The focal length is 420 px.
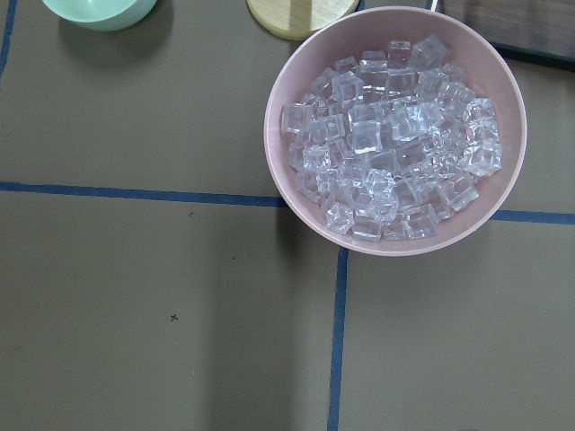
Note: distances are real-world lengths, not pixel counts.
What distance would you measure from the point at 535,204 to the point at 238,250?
296 millimetres

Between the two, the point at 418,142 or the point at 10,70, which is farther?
the point at 10,70

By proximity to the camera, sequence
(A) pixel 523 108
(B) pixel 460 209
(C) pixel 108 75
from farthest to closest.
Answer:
1. (C) pixel 108 75
2. (B) pixel 460 209
3. (A) pixel 523 108

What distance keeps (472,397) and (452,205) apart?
0.186 meters

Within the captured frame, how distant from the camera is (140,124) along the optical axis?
452 mm

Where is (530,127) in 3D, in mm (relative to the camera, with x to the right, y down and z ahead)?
(240, -86, 411)

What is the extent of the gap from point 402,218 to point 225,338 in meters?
0.210

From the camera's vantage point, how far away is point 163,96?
1.486 ft

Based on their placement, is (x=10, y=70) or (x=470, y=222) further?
(x=10, y=70)

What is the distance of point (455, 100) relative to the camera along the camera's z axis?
13.99 inches

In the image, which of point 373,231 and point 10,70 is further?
point 10,70

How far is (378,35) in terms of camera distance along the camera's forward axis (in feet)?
1.183

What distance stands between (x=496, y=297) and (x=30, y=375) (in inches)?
18.84

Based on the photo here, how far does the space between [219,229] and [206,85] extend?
15.7 centimetres

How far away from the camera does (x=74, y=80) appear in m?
0.466

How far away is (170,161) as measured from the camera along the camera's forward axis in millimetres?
444

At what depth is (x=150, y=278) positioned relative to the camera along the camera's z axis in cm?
43.2

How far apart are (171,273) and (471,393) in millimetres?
315

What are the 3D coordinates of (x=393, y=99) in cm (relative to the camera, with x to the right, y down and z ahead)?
(9.2, -10.1, 36.5)

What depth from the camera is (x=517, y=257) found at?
0.399 meters

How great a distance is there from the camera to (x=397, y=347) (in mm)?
400

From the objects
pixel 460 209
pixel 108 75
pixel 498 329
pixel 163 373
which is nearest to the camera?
pixel 460 209

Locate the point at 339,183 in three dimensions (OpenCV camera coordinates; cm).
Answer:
(4.4, -2.7, 36.5)
